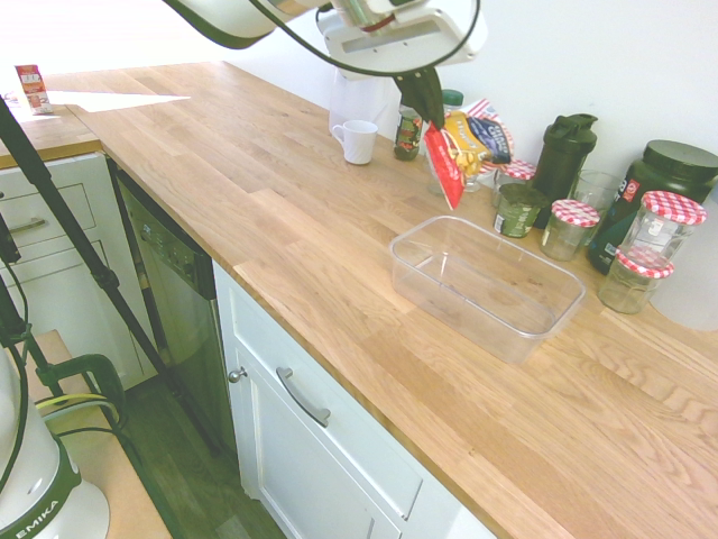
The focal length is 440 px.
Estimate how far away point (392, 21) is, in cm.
46.0
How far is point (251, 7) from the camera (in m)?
0.380
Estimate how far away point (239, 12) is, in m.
0.390
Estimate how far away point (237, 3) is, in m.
0.381
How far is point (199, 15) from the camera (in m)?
0.405
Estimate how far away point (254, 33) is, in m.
0.422
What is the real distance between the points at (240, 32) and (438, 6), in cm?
18.9
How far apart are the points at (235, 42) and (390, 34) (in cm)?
16.9
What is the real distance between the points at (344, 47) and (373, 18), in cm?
9.5
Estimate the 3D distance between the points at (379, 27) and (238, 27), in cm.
14.9
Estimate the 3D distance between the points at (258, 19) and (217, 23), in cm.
4.4
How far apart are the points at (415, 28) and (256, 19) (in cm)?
16.8
